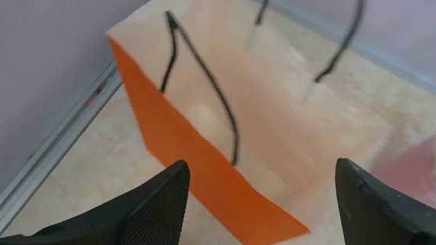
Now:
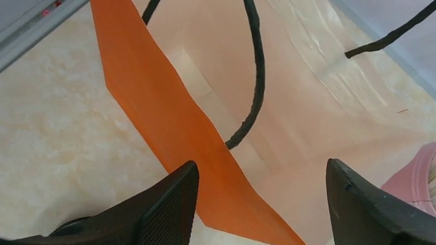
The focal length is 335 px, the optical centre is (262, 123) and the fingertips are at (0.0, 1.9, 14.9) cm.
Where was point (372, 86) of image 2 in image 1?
[341, 99]
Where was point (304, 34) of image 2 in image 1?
[283, 73]
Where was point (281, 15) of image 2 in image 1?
[264, 63]
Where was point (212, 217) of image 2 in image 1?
[249, 237]
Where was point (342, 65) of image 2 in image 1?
[315, 89]
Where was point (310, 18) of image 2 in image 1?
[283, 60]
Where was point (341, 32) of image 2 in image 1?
[307, 65]
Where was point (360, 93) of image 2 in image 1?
[334, 106]
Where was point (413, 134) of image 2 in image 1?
[383, 129]
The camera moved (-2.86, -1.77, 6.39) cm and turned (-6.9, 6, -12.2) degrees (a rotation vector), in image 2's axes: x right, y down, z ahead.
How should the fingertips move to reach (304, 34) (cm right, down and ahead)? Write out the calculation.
In image 1: (283, 73)
Lens distortion: small
Without the rotation = (283, 73) rotated by (6.9, -6, 12.2) degrees = (263, 33)
Shift in x = 263 - 304 = -41 px
Pixels from centre = 263 - 262 = 1 px
Depth = (focal length * move right - pixels from centre * move ahead) / shift = (335 * (-2.86) - 1 * 6.39) / (-41) = (-958.1 - 6.39) / (-41) = -964.49 / (-41) = 23.5 cm
Right of the camera = (x - centre x) * depth / focal length = (304 - 262) * 23.5 / 335 = 2.9 cm
Down from the camera = (y - centre y) * depth / focal length = (34 - 123) * 23.5 / 335 = -6.2 cm
From the fingertips = (right, down, depth) - fingertips = (2.9, -6.2, 23.5) - (0.0, 1.9, 14.9) = (2.9, -8.1, 8.6) cm
Between the fingers? no
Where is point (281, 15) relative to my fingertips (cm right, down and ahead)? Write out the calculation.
In image 1: (264, 63)
Lens distortion: small
Without the rotation = (264, 63) rotated by (6.9, -6, 12.2) degrees = (246, 18)
Shift in x = 246 - 281 = -35 px
Pixels from centre = 246 - 262 = -16 px
Depth = (focal length * move right - pixels from centre * move ahead) / shift = (335 * (-2.86) - (-16) * 6.39) / (-35) = (-958.1 - (-102.24)) / (-35) = -855.86 / (-35) = 24.5 cm
Right of the camera = (x - centre x) * depth / focal length = (281 - 262) * 24.5 / 335 = 1.4 cm
Down from the camera = (y - centre y) * depth / focal length = (15 - 123) * 24.5 / 335 = -7.9 cm
From the fingertips = (right, down, depth) - fingertips = (1.4, -7.9, 24.5) - (0.0, 1.9, 14.9) = (1.4, -9.8, 9.6) cm
Between the fingers? no
